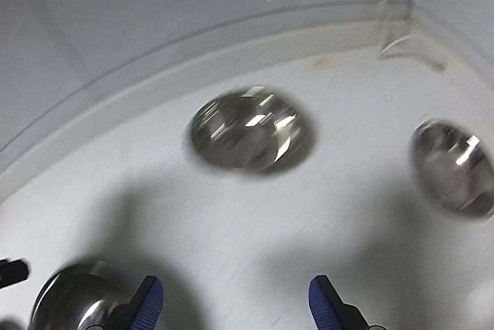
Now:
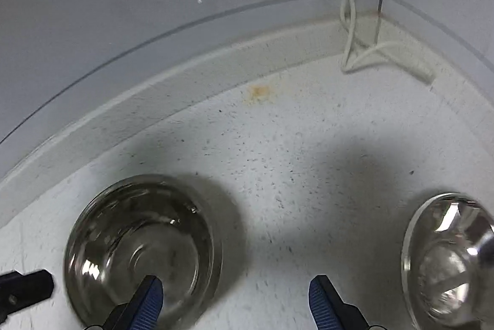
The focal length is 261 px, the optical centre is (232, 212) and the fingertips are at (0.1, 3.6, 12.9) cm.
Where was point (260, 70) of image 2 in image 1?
[323, 48]
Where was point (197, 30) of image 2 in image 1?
[282, 14]
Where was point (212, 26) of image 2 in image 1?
[292, 13]
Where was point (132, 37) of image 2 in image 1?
[242, 11]
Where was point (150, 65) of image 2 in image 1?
[251, 32]
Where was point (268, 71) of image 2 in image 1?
[327, 49]
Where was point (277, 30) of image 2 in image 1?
[334, 23]
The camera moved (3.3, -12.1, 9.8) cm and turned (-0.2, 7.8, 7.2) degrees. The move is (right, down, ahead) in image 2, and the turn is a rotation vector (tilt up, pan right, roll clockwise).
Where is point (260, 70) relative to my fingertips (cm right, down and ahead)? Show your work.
Match in image 1: (323, 48)
Lens distortion: too large to triangulate
Depth by eye ≈ 26.2 cm
Right of the camera ≈ 3.2 cm
Down from the camera ≈ -16.1 cm
Offset = (right, down, depth) - fingertips = (3.2, -16.1, 26.2) - (0.1, 3.6, 12.9) = (3.1, -19.7, 13.3) cm
If I closed now, would that point be between the fingertips? no
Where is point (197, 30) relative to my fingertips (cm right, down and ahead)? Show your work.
Match in image 1: (282, 14)
Lens distortion: too large to triangulate
Depth by eye ≈ 20.0 cm
Right of the camera ≈ -3.3 cm
Down from the camera ≈ -17.1 cm
Offset = (right, down, depth) - fingertips = (-3.3, -17.1, 20.0) - (0.1, 3.6, 12.9) = (-3.4, -20.7, 7.1) cm
If I closed now, would that point be between the fingertips? no
